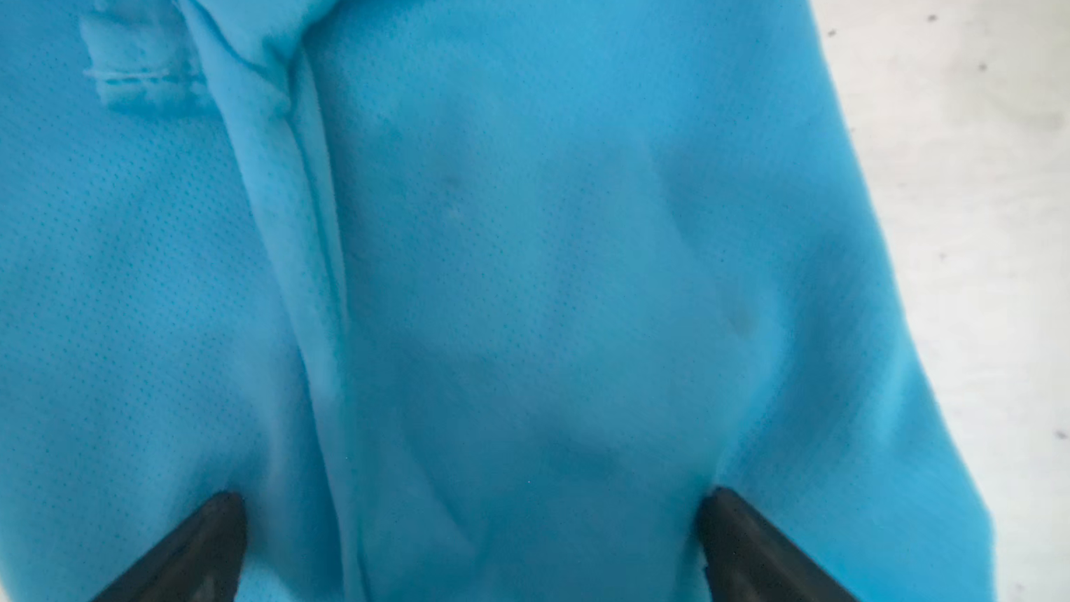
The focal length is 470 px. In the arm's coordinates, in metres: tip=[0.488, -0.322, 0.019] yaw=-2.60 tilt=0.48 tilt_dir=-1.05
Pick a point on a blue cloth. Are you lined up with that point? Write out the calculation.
Blue cloth: at (367, 186)
Spot straight below the gripper: (478, 517)
Error right in the image ~ -0.022 m
Error up in the image ~ 0.064 m
Image right, in the arm's axes = (cos(yaw), sin(yaw)) = (cos(-2.60), sin(-2.60)) = (-0.857, -0.516)
Image up, in the arm's axes = (-sin(yaw), cos(yaw)) = (0.516, -0.857)
Move = error right * image right + error up * image up = -0.022 * (-0.857, -0.516) + 0.064 * (0.516, -0.857) = (0.052, -0.043) m
Target = tip + move = (0.488, -0.322) + (0.052, -0.043) = (0.540, -0.365) m
Distance to move = sqrt(0.052**2 + (-0.043)**2) = 0.067 m
Lined up (within 0.02 m)? 0.067 >= 0.02, so no
